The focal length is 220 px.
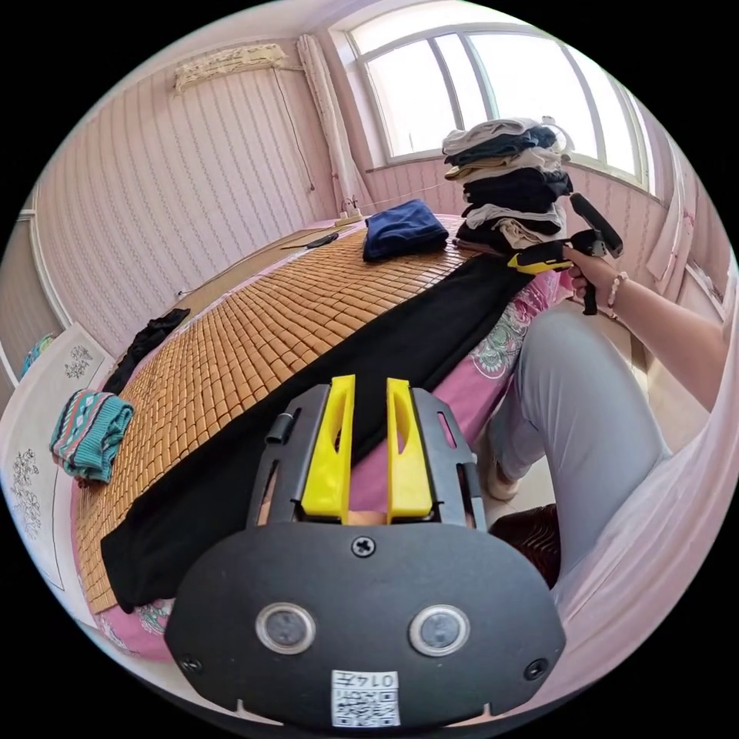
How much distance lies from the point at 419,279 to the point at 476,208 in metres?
0.36

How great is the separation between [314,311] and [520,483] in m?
0.94

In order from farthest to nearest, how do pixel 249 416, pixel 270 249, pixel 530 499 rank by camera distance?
pixel 270 249 → pixel 530 499 → pixel 249 416

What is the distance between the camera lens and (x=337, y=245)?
1002 millimetres

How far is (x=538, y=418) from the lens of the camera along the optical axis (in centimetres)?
34.7

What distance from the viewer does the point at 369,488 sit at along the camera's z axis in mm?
241

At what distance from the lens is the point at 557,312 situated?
0.32 m

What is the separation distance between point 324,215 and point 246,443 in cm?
279.3

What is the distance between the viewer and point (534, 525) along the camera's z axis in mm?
345

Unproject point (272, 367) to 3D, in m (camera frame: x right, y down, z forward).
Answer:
(-0.211, -0.019, 0.421)

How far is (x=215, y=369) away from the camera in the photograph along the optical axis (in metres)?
0.49

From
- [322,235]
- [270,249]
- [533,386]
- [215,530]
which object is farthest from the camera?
[270,249]

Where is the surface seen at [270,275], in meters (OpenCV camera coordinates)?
(-0.504, -0.492, 0.924)

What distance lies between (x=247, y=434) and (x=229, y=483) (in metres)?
0.07

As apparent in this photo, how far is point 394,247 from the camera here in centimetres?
64.4

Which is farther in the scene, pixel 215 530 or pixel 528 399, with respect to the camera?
pixel 528 399

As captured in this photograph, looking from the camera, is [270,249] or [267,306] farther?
[270,249]

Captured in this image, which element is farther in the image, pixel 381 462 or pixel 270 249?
pixel 270 249

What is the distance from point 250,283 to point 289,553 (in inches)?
48.34

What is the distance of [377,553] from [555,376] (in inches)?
16.03

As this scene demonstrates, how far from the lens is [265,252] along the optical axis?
1548 millimetres

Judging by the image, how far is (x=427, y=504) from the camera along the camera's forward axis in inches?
2.42

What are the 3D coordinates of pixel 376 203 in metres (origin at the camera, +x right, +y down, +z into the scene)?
(0.027, -1.965, 2.002)
